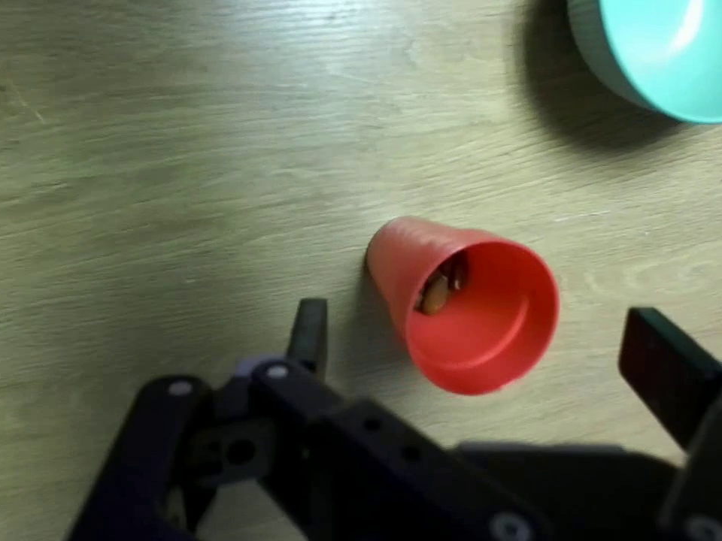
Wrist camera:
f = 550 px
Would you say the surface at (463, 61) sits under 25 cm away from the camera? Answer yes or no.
no
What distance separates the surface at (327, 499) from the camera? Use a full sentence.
As far as I can tell, the surface at (327, 499) is 9.9 cm from the camera.
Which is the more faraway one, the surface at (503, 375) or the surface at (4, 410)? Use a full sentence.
In this photo, of the surface at (503, 375) and the surface at (4, 410), the more distant one is the surface at (4, 410).
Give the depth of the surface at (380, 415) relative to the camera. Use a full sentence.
Seen from the camera, the surface at (380, 415) lies at a depth of 9.5 cm.
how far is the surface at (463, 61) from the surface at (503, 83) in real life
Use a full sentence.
As the crow flies, the surface at (503, 83) to the surface at (463, 61) is 2.9 cm.
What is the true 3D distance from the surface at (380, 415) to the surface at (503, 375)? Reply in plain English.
Straight-line distance, the surface at (380, 415) to the surface at (503, 375): 18.2 cm.
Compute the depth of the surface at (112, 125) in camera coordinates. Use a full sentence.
The depth of the surface at (112, 125) is 28.2 cm.
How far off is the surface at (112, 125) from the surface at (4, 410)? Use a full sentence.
The straight-line distance between the surface at (4, 410) and the surface at (112, 125) is 16.9 cm.
